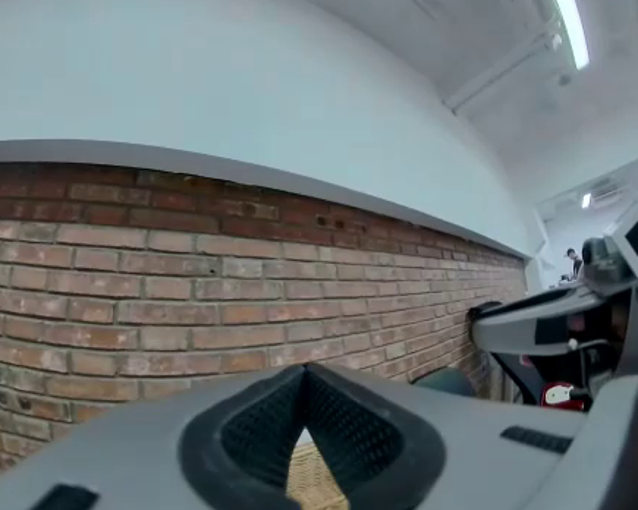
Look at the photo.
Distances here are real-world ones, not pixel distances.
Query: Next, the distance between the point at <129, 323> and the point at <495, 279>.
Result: Around 215.5 centimeters
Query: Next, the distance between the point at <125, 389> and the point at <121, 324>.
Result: Around 14.6 centimeters
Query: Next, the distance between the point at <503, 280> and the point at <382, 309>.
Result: Around 167.7 centimeters
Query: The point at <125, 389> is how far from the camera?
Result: Around 33.4 centimeters
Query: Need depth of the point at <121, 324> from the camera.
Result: Around 37.1 centimeters
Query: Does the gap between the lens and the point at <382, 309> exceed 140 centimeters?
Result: No
